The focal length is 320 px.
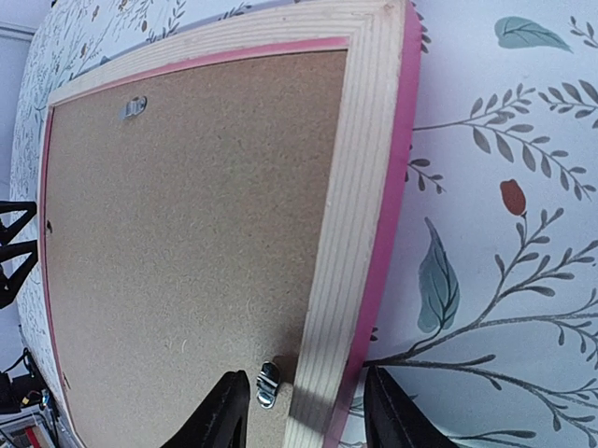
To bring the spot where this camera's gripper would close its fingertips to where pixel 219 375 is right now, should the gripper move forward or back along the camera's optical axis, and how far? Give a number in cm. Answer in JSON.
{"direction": "forward", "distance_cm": 2.9}

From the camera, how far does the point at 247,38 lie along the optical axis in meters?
0.100

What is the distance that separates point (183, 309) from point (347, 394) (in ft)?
0.258

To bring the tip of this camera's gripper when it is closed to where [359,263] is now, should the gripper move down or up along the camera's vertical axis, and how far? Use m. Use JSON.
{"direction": "up", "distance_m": 0.042}

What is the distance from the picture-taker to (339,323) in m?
0.084

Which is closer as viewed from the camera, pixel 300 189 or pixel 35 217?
pixel 300 189

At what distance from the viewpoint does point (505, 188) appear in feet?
0.238

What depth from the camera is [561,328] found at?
2.52 inches

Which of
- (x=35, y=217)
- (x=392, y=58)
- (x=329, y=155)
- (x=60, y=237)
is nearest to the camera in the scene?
(x=392, y=58)

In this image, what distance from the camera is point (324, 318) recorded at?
0.086 meters

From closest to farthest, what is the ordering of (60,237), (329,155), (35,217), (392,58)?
(392,58) < (329,155) < (60,237) < (35,217)

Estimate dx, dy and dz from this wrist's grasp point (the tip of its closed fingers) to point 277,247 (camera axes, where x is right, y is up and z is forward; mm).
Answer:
(-9, 44, 10)

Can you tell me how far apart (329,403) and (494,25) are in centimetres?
12.4

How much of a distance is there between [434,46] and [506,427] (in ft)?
0.392

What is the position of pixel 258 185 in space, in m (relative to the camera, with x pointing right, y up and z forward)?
(-0.014, 0.012, 0.107)

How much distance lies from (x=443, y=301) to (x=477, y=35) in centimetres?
7.9

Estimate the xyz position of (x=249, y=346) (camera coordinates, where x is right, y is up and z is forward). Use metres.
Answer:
(-0.019, -0.046, 0.111)

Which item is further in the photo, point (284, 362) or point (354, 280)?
point (284, 362)

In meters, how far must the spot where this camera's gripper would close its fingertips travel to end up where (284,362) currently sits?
0.013

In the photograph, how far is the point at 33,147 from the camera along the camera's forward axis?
0.336m

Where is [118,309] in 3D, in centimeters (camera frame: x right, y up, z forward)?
(-11.0, -5.3, 16.6)

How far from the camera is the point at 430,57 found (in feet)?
0.263

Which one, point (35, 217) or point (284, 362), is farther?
point (35, 217)

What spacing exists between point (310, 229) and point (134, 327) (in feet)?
0.419

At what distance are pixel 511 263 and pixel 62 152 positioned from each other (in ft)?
1.047

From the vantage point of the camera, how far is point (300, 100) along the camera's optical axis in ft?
0.320

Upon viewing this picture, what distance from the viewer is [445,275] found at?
8.3 centimetres
